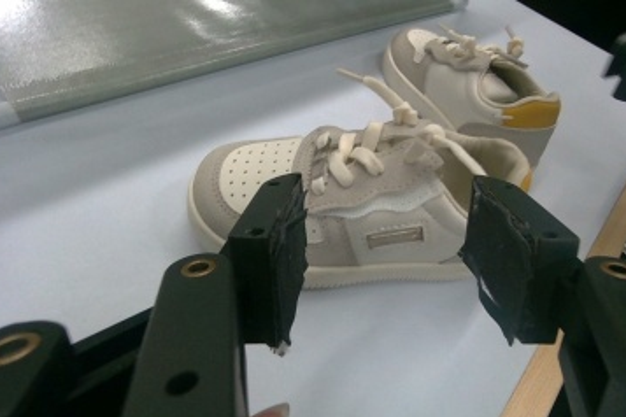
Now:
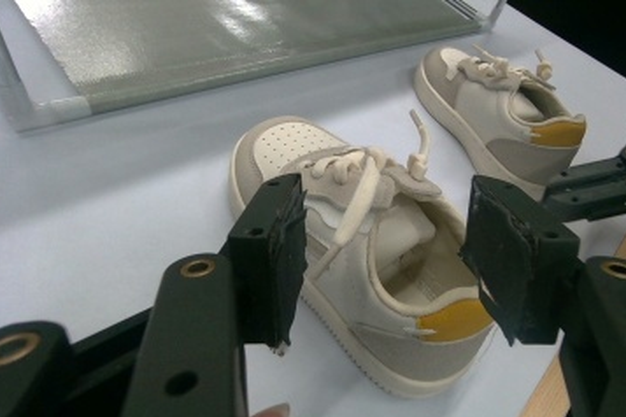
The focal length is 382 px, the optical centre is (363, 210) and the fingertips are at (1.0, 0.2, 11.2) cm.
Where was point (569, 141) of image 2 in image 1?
[543, 121]
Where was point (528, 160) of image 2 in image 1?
[501, 144]
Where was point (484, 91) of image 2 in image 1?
[453, 73]
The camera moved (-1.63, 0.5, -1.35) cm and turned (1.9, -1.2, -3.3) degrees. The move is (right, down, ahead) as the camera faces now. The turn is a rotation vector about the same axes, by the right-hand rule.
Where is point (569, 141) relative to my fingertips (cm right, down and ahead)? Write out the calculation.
Same point in image 1: (543, 121)
Lens distortion: small
Corrected for the turn = (543, 121) rotated by (-1.9, 1.2, 3.3) degrees = (556, 144)
Disparity in x = 556 - 569 = -13 px
Pixels from centre = 556 - 363 = 193 px
Depth = (focal length * move right - pixels from centre * move ahead) / disparity = (382 * (-1.63) - 193 * (-1.35)) / (-13) = (-622.66 - (-260.55)) / (-13) = -362.11 / (-13) = 27.9 cm
Right of the camera = (x - centre x) * depth / focal length = (569 - 363) * 27.9 / 382 = 15.0 cm
Down from the camera = (y - centre y) * depth / focal length = (141 - 210) * 27.9 / 382 = -5.0 cm
Offset = (right, down, depth) - fingertips = (15.0, -5.0, 27.9) - (1.0, 0.2, 11.2) = (14.0, -5.2, 16.7) cm
Between the fingers? no
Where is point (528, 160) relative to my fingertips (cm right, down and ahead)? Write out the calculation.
Same point in image 1: (501, 144)
Lens distortion: small, but the parallax is too slight for a reliable depth
Estimated depth ~ 27.7 cm
Right of the camera ~ 12.1 cm
Down from the camera ~ -3.7 cm
Offset = (right, down, depth) - fingertips = (12.1, -3.7, 27.7) - (1.0, 0.2, 11.2) = (11.1, -3.9, 16.5) cm
Between the fingers? no
